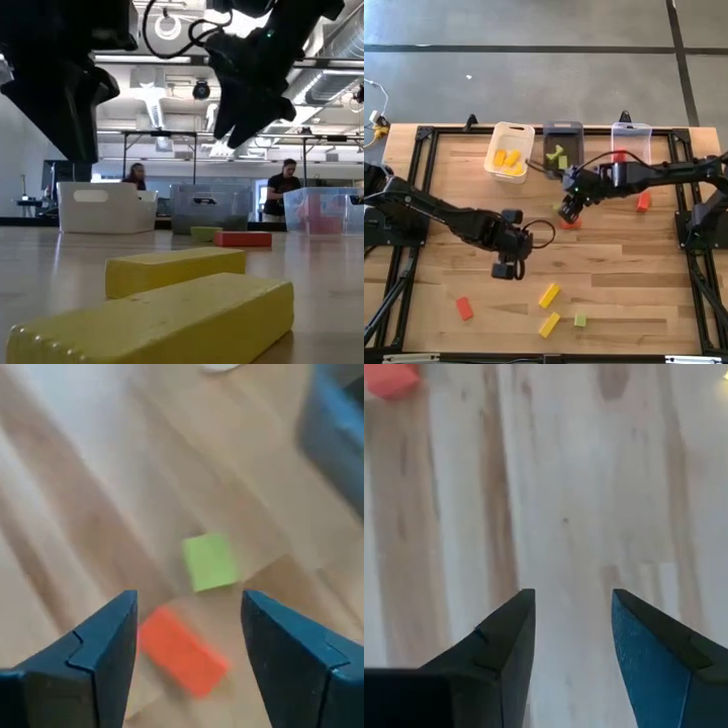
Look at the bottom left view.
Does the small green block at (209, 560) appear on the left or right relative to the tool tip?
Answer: Right, I think.
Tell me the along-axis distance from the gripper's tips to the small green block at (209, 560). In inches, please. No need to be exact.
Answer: Roughly 4 inches ahead of the tips.
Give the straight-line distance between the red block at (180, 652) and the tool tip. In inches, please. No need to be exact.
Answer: That's about 5 inches.
